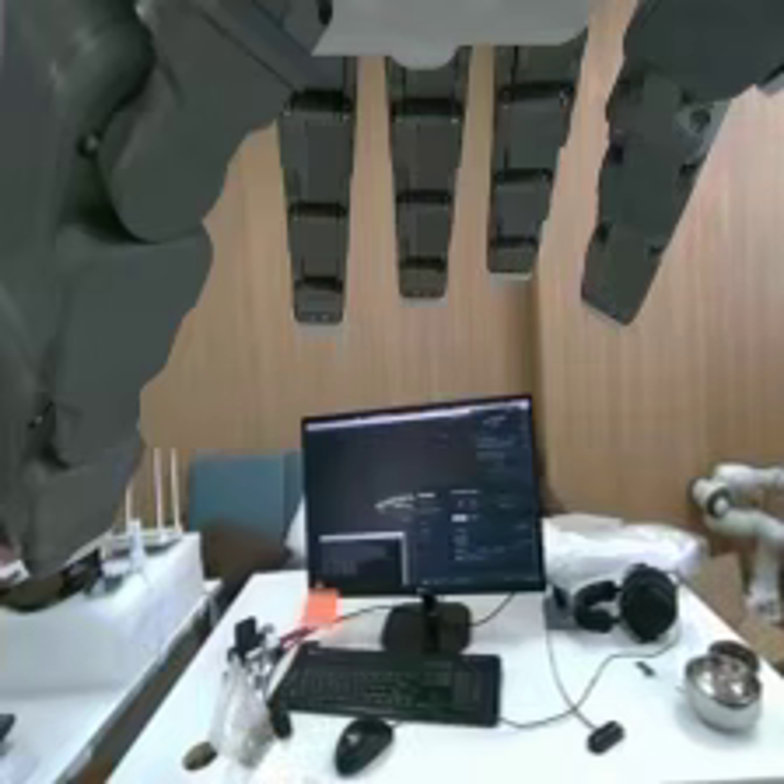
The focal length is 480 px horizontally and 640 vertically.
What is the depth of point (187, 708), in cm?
96.7
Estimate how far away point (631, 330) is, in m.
2.626
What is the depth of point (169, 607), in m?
1.238
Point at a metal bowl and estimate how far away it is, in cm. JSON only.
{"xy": [726, 691], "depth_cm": 78.5}
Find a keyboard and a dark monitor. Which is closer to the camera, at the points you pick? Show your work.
Keyboard: pixel (397, 687), depth ≈ 92.8 cm
Dark monitor: pixel (435, 498), depth ≈ 109.0 cm
Depths: 92.8 < 109.0
Closer: keyboard
